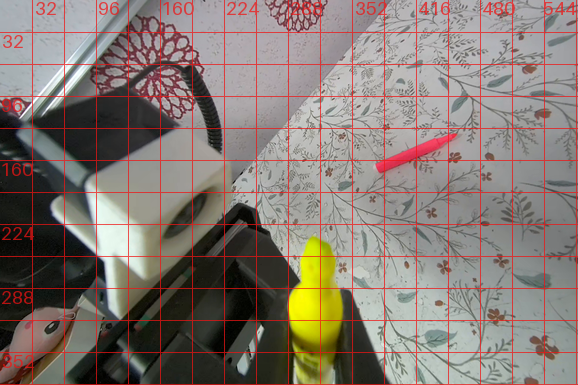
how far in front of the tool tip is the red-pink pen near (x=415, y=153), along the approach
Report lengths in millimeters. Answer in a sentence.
Along the gripper's pointing direction, the red-pink pen near (x=415, y=153) lies ahead of the fingertips by 269 millimetres.

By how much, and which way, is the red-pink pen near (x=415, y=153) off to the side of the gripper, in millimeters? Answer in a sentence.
The off-center distance of the red-pink pen near (x=415, y=153) from the gripper centerline is 150 millimetres right.

